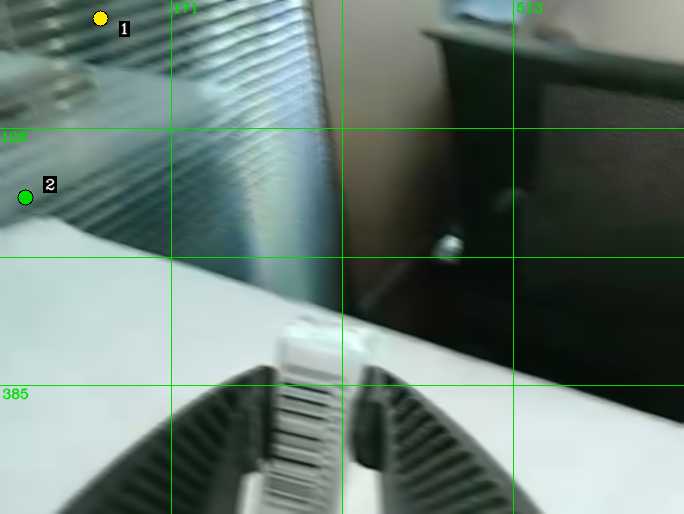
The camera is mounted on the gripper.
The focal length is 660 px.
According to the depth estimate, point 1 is 0.797 meters from the camera.
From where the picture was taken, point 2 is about 0.771 meters away.
